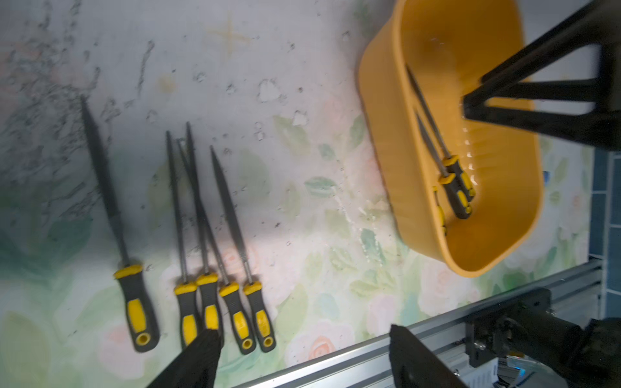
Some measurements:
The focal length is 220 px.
The lateral shift required before the jaws line up with the black-and-yellow handle at column 139, row 307 is 0.121 meters to the left.
In this image, the shallow orange-yellow plastic storage box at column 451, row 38 sits on the gripper's right.
The black-and-yellow handle at column 139, row 307 lies at roughly 0.158 meters from the camera.
